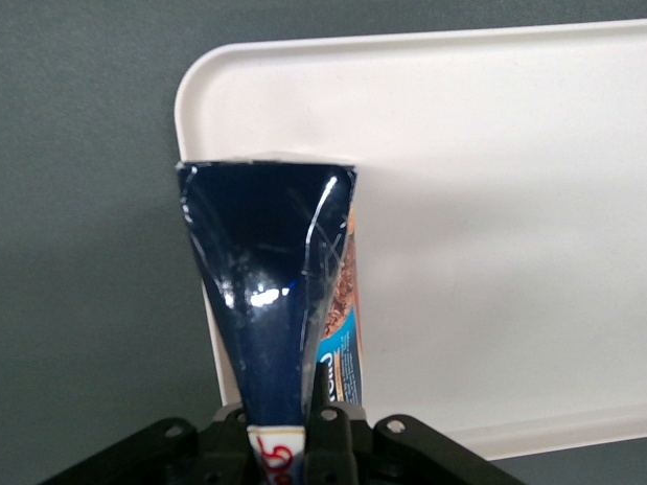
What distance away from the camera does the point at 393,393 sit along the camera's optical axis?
8.47 inches

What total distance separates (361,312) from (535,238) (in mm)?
95

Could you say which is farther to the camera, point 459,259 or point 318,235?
point 459,259

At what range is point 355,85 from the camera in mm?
178

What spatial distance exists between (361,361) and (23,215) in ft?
0.53

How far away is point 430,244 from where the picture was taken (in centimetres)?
19.9

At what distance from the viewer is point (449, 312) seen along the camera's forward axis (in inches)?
8.21

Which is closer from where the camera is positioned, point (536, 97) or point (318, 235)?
point (318, 235)

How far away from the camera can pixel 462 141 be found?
18.8 cm

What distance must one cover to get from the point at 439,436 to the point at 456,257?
113mm

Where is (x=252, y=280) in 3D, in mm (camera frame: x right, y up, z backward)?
(-17, -9, -99)

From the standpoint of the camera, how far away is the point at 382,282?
7.91 inches

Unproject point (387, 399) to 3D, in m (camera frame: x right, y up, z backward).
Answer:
(0.034, -0.084, -0.216)

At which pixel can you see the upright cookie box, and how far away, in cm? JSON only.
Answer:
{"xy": [272, 295], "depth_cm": 9.9}

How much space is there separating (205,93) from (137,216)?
6.3 centimetres

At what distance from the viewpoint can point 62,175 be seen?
176mm

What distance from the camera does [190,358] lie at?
20.3 cm
